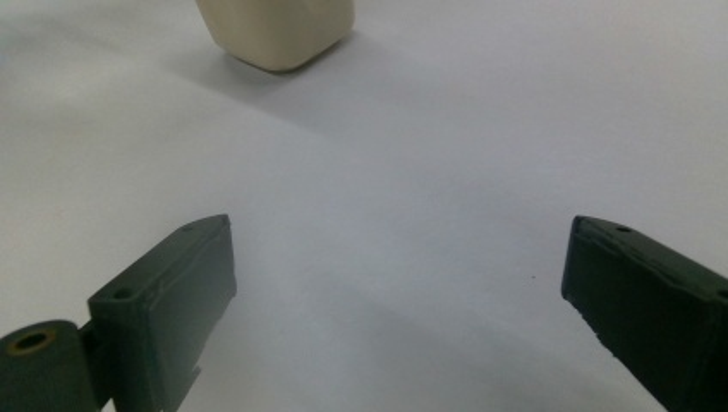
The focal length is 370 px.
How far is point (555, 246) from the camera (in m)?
0.143
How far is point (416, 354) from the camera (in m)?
0.123
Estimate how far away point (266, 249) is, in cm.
15.5
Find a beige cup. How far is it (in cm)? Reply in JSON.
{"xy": [273, 31], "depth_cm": 21.0}
